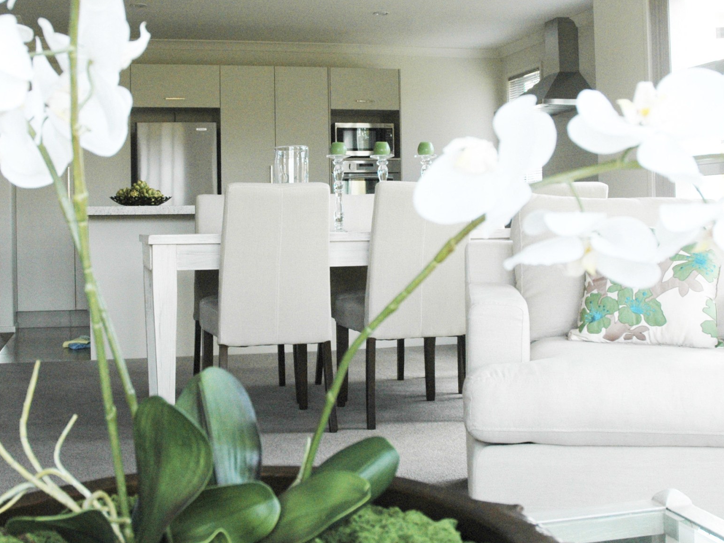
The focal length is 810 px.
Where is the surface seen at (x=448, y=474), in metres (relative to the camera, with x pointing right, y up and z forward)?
(0.27, -0.63, 2.52)

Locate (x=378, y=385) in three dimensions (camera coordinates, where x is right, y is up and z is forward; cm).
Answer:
(8, -56, 396)

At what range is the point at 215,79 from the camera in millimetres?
7285

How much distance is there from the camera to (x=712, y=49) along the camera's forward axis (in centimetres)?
488

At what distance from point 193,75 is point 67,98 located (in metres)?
7.20

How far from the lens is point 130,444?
2.76m

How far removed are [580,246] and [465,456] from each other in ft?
8.19

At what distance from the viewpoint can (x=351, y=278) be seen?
427cm

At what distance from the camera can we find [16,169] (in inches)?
15.3

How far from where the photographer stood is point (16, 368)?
4.61 metres

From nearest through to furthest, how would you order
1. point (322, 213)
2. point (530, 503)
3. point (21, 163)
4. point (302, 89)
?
point (21, 163) < point (530, 503) < point (322, 213) < point (302, 89)

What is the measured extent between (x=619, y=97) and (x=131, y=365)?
11.5 ft

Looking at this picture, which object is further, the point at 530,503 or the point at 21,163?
the point at 530,503

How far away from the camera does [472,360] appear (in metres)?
2.08

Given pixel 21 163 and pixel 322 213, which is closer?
pixel 21 163

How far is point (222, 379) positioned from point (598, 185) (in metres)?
2.52

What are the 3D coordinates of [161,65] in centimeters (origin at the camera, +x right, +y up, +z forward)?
(-180, 184, 716)

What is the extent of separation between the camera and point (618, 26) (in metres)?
5.33

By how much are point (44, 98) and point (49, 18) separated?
761 cm

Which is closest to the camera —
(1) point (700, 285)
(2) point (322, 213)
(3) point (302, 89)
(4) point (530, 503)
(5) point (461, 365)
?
(4) point (530, 503)

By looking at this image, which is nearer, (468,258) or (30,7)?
(468,258)

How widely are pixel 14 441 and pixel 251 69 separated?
16.6 ft

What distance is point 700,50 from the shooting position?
4939mm
